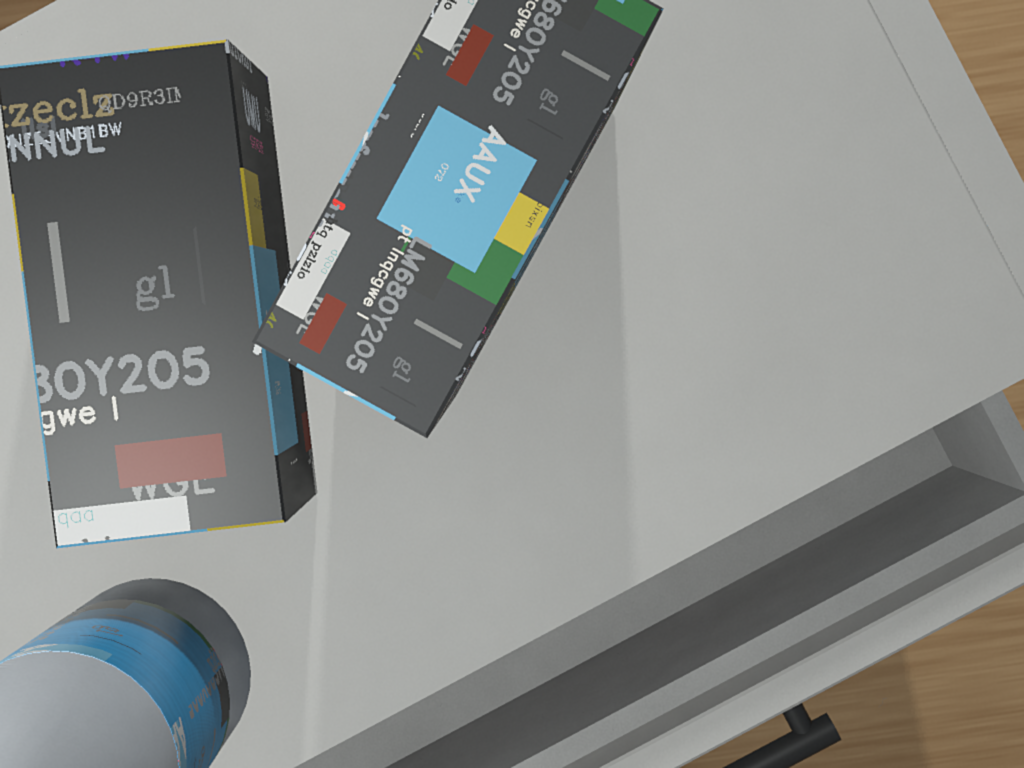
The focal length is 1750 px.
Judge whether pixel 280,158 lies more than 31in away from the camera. No
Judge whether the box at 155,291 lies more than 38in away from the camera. No
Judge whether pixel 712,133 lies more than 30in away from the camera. No
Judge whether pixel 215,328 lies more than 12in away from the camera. Yes
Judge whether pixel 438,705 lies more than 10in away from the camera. Yes
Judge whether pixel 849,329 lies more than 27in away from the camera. No
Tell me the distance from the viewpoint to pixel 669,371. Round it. 21in
